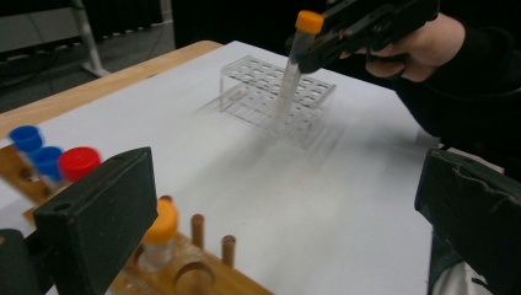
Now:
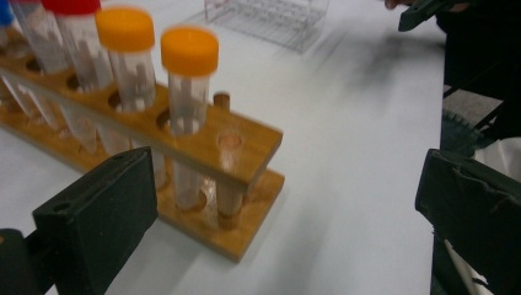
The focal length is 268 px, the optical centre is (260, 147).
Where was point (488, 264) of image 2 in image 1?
on the gripper
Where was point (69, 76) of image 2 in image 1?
hidden
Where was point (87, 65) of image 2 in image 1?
hidden
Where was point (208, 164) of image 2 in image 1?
out of view
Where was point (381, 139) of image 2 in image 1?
[374, 250]
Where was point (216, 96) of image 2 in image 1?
[225, 240]
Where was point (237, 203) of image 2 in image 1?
out of view
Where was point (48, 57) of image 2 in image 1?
hidden
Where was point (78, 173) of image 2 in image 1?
hidden
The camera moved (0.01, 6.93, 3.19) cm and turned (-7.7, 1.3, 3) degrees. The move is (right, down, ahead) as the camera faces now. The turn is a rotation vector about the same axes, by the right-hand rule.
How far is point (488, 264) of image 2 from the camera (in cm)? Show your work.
Same point in image 1: it moves with the camera, so can't triangulate
Estimated depth ≈ 6.5 cm
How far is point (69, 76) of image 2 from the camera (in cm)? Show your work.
Same point in image 1: hidden, so can't triangulate
Estimated depth ≈ 14.0 cm
